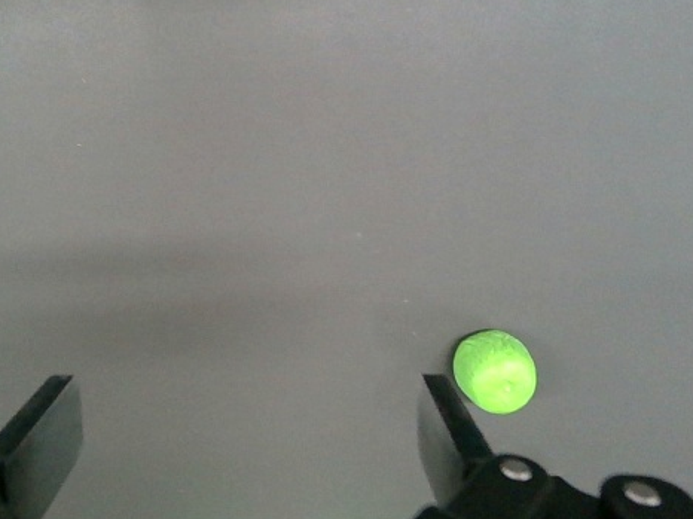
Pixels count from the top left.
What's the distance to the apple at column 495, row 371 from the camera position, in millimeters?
~536 mm

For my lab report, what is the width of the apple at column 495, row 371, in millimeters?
~75 mm

